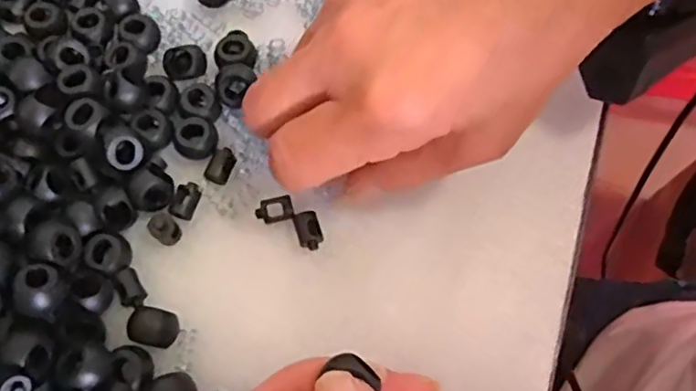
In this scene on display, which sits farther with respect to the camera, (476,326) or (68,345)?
(476,326)

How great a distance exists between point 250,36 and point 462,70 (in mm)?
126

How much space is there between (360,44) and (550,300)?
0.125m

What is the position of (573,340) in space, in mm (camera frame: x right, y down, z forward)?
(152, 98, 421)

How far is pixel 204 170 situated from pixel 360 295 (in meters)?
0.081

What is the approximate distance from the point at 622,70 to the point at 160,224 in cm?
18.3

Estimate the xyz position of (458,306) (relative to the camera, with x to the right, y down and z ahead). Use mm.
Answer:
(42, 42, 236)

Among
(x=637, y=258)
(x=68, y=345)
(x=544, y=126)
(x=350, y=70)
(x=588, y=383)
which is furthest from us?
(x=637, y=258)

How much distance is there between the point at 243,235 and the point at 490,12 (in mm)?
126

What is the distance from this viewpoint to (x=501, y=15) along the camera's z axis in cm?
18.0

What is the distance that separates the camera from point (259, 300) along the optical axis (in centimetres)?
23.9

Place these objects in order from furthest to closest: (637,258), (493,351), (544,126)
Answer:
(637,258) > (544,126) > (493,351)

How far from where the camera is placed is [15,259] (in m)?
0.220

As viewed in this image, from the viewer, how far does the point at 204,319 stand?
236 mm

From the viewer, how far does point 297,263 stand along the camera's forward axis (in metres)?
0.242

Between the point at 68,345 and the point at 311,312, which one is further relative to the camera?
the point at 311,312

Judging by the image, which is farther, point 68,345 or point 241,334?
point 241,334

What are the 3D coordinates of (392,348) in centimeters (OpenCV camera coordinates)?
(1.6, 5.6, 22.9)

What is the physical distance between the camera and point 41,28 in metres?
0.270

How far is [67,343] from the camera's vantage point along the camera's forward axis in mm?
211

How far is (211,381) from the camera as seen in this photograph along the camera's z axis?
224 millimetres

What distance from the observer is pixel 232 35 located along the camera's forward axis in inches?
10.49

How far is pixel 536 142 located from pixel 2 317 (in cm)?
21.5
